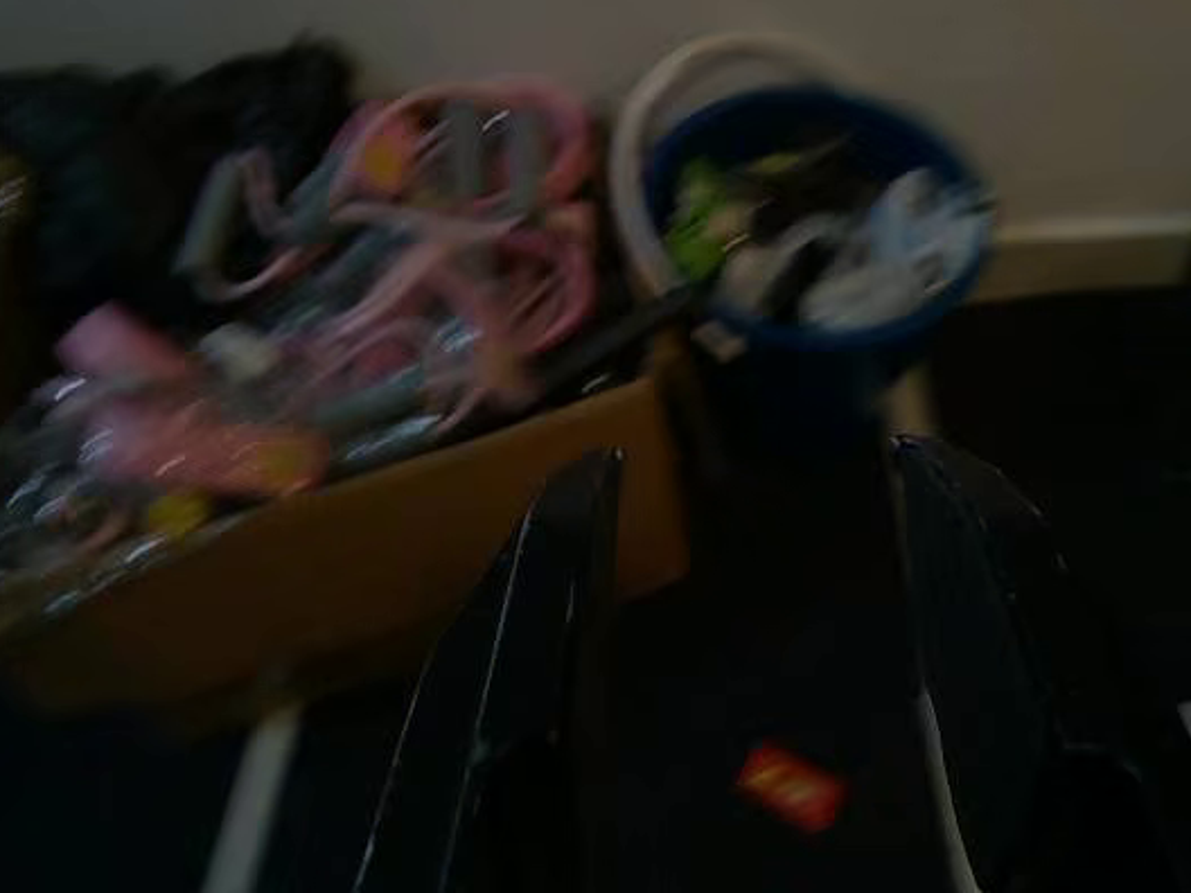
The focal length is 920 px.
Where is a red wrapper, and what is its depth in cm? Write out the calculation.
Pixel: (786, 785)
Edges: (745, 764), (837, 813)
Size in the image = sqrt((837 - 745)^2 + (813 - 764)^2) = 104 px
Real size: about 8.4 cm
Depth = focal length * real size / size in the image = 920 * 8.4 / 104 = 74.3 cm
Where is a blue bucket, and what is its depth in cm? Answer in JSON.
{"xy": [815, 262], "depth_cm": 77.8}
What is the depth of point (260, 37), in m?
0.82
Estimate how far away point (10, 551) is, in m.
0.58
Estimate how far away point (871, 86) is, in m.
0.88
